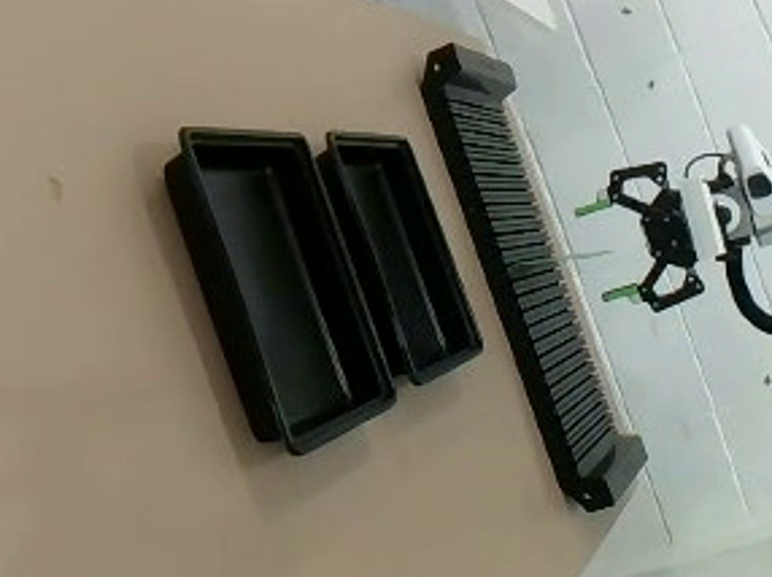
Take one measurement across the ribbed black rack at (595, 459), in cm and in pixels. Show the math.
Actual size: about 47.5 cm
Opposite edges: (452, 44), (614, 501)
Size in pixels = sqrt((614 - 452)^2 + (501 - 44)^2) = 485 px
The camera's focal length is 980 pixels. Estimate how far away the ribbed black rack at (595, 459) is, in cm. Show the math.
Distance = focal length * actual size / size in pixels = 980 * 47.5 / 485 = 96.0 cm
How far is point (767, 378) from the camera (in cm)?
206.5
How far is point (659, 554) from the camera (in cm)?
221.7
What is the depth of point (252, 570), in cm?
48.7
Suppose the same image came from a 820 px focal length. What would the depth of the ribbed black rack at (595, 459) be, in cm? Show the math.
Distance = focal length * actual size / size in pixels = 820 * 47.5 / 485 = 80.3 cm
